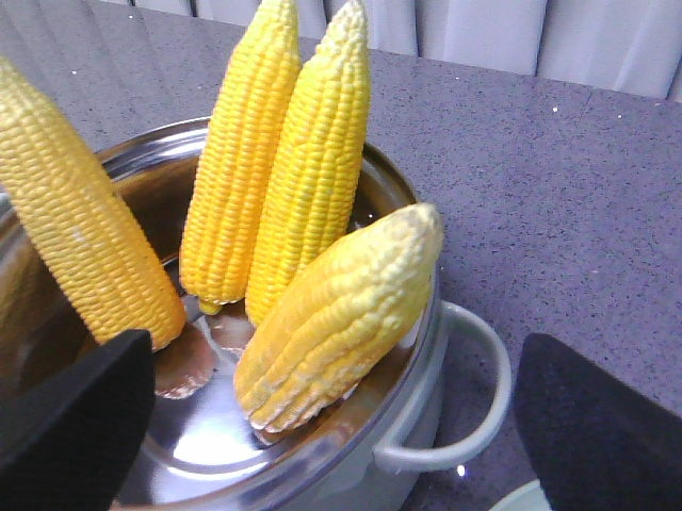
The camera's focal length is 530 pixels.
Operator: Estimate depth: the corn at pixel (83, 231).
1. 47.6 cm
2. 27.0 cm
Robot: 2
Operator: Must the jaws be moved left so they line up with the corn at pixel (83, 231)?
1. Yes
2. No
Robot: 1
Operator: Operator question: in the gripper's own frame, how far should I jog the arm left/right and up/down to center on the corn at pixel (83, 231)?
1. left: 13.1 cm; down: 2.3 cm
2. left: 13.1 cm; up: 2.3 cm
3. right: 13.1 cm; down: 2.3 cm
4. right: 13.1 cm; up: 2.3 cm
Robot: 1
